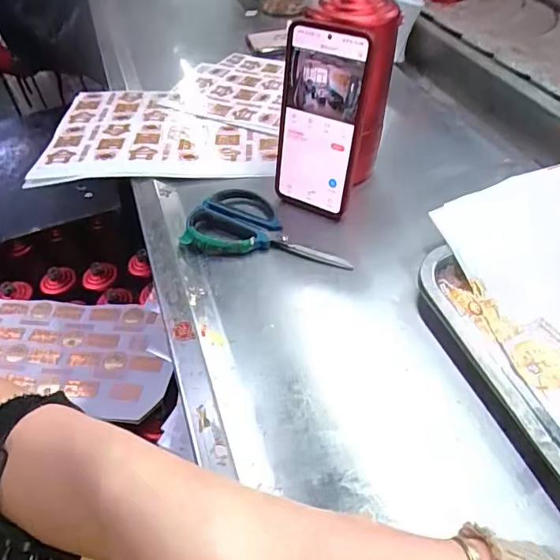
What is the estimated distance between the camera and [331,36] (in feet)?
1.380

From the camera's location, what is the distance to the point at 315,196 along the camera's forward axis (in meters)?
0.493

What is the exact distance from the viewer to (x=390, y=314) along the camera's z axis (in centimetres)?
39.7

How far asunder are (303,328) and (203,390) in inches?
3.69

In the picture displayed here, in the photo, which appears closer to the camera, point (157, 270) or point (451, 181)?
point (157, 270)

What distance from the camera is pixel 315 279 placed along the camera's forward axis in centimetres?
43.2

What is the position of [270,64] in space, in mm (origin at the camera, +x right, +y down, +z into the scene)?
(-16, -339, 766)

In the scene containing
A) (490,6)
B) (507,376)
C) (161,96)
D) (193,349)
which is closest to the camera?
(507,376)

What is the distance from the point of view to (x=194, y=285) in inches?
16.85

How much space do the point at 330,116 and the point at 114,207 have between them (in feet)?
2.854

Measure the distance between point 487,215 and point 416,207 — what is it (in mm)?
84

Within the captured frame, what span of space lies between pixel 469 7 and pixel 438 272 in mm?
698

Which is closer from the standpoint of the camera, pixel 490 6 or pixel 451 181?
pixel 451 181

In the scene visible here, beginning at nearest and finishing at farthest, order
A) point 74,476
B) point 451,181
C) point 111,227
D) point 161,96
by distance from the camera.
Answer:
point 74,476 → point 451,181 → point 161,96 → point 111,227

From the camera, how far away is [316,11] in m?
0.445

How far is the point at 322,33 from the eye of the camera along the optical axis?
42.6cm

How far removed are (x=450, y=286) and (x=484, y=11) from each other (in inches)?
27.39

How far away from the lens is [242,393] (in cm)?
35.9

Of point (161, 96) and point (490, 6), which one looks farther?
point (490, 6)

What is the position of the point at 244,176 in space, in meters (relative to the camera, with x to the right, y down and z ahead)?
(-0.040, -0.119, 0.561)

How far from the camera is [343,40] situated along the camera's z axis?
16.36 inches

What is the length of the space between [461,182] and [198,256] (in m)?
0.308

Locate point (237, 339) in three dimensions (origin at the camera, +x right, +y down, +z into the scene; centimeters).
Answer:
(-3.5, 4.8, 39.4)
